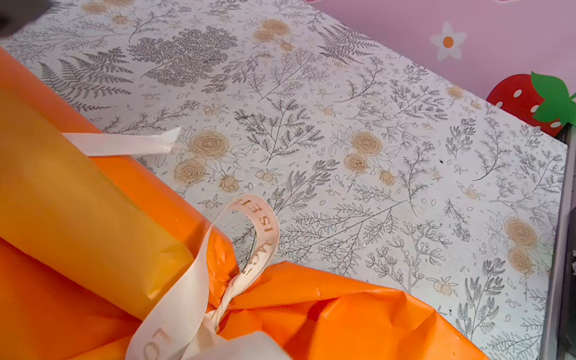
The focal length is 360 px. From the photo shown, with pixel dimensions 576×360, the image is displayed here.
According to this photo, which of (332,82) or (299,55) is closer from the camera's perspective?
(332,82)

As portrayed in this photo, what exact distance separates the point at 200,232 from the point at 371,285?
0.378 ft

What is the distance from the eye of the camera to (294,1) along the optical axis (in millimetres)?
661

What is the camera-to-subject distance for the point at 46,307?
0.216m

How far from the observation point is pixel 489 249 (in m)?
0.346

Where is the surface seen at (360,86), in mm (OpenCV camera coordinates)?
(108, -125, 509)

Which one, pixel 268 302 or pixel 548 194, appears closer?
pixel 268 302

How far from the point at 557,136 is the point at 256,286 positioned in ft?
1.965

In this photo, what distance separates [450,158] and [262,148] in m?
0.239

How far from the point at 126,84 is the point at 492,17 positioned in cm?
53.5

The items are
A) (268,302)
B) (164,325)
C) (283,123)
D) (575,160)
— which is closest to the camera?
(164,325)

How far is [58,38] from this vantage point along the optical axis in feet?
1.556

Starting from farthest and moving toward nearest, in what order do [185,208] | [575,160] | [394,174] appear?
[575,160]
[394,174]
[185,208]

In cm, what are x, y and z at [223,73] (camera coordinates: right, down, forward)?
(-7.8, -12.6, 47.9)

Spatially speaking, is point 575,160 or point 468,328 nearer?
point 468,328

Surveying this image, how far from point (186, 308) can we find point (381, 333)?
0.374ft

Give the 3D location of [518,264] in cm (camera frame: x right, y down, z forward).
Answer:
(24.4, 8.3, 33.8)

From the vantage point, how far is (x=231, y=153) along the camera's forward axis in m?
0.387

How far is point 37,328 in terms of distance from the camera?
7.97 inches

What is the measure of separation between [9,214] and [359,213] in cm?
26.3

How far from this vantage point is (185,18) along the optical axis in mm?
554

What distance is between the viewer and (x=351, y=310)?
0.216 meters

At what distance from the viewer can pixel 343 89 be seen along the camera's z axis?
499 millimetres
